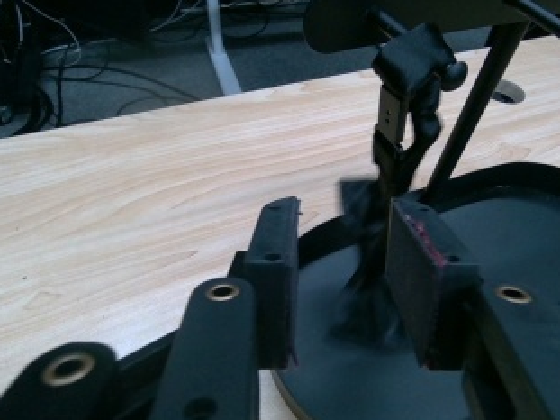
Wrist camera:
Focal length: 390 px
What's the distance from my viewpoint to the point at (452, 226)?
about 0.303m
Between the point at (386, 383) and the point at (305, 247), which is at greater depth?
the point at (305, 247)
What depth would a depth sensor at the camera report for the point at (112, 265)?
about 0.282m
